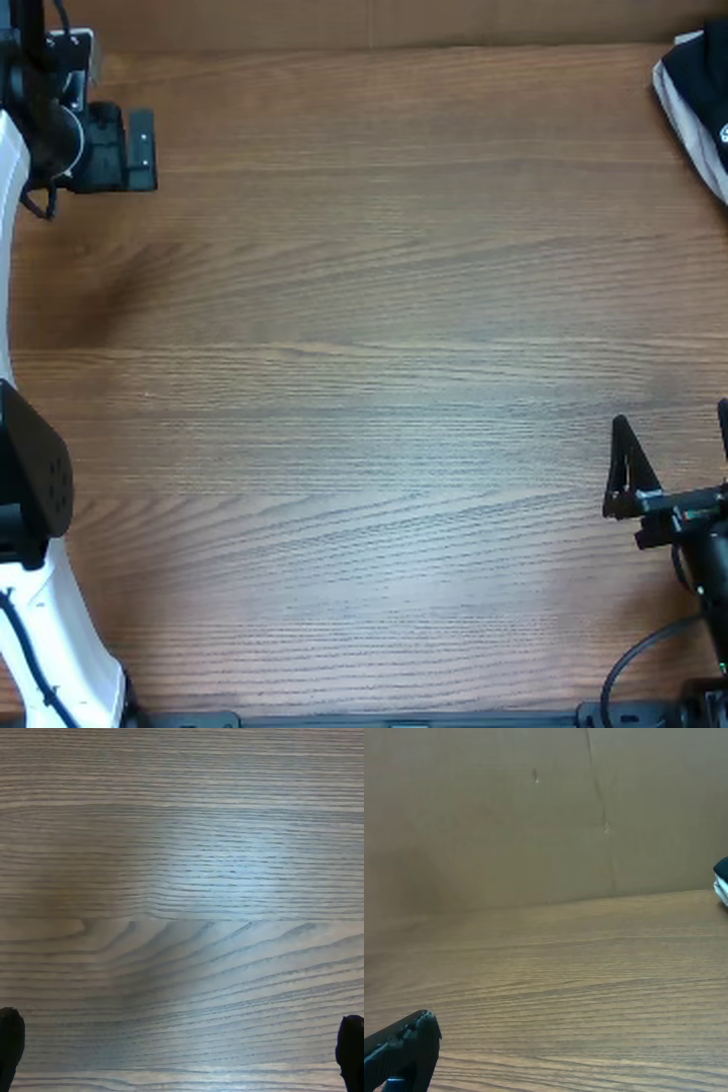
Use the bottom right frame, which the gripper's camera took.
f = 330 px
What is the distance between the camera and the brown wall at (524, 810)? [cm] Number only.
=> 60.0
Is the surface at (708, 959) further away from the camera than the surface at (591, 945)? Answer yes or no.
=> No
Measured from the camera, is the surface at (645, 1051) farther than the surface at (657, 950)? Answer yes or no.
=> No
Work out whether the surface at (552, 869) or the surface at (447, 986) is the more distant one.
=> surface at (552, 869)
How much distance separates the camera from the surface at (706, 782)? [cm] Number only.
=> 49.1
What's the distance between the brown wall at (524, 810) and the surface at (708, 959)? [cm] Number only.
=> 40.1
